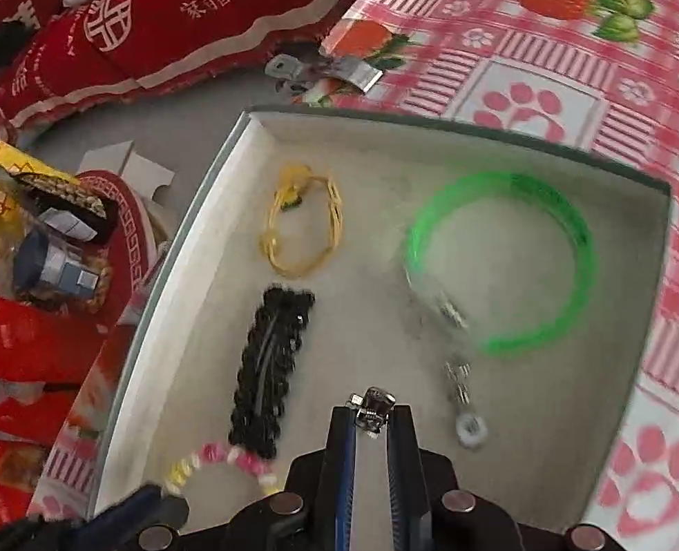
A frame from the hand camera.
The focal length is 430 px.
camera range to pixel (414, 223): 188 mm
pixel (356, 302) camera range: 189 mm
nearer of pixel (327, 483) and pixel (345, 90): pixel (327, 483)
